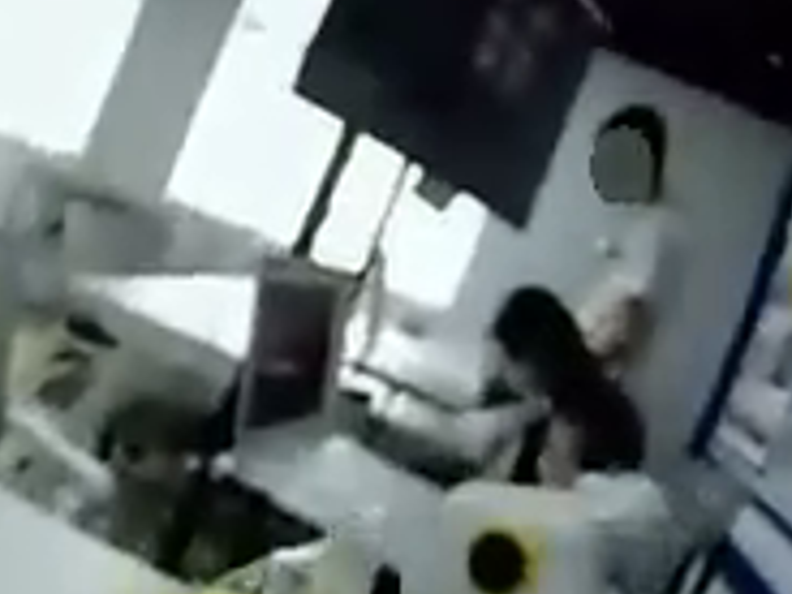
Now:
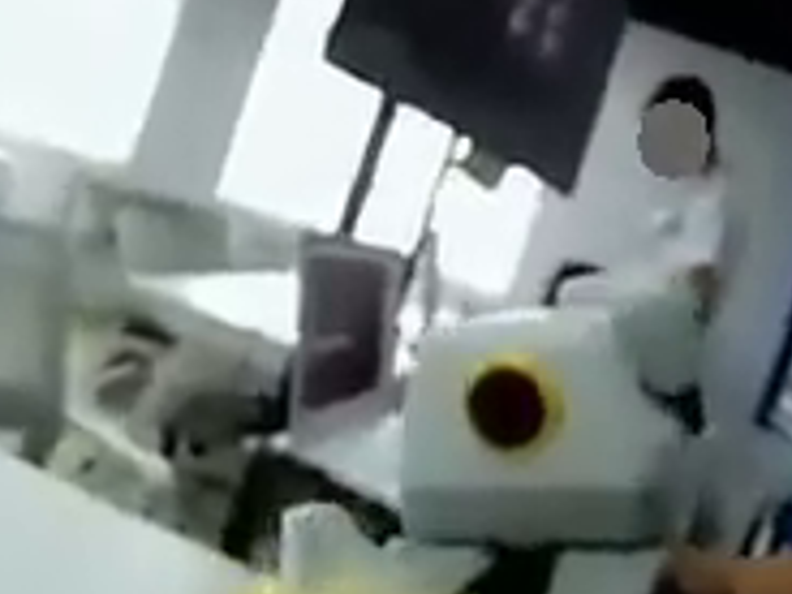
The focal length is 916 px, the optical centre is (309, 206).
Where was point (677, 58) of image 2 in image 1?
[633, 86]
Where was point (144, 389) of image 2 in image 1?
[84, 391]
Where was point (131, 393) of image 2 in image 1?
[70, 394]
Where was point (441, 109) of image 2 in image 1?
[402, 142]
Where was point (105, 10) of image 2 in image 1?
[67, 2]
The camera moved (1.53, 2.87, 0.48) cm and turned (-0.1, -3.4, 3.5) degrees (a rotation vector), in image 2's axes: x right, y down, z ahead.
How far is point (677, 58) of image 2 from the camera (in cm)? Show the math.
In image 1: (633, 86)
Lens distortion: too large to triangulate
Depth by eye ≈ 457.1 cm
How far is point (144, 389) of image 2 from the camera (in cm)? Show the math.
In image 1: (84, 391)
Lens distortion: too large to triangulate
Depth by eye ≈ 246.8 cm
